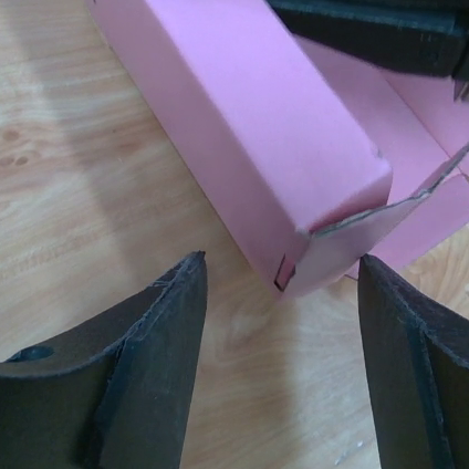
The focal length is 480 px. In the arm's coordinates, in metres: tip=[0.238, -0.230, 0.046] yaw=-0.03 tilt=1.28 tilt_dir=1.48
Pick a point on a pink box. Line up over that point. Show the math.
Pink box: at (320, 139)
Going straight down, the gripper lands at: (280, 263)
Error right in the image ≈ -0.004 m
Error up in the image ≈ 0.010 m
Image right, in the arm's axes = (cos(yaw), sin(yaw)) = (cos(-0.03), sin(-0.03)) = (1.000, -0.030)
Image up, in the arm's axes = (-sin(yaw), cos(yaw)) = (0.030, 1.000)
Move = error right × image right + error up × image up = -0.004 × (1.000, -0.030) + 0.010 × (0.030, 1.000) = (-0.004, 0.010) m
Goal = tip + move = (0.238, -0.230) + (-0.004, 0.010) = (0.234, -0.220) m
Distance to move = √((-0.004)² + 0.010²) = 0.011 m
Lined up already (within 0.02 m)? 0.011 < 0.02, so yes
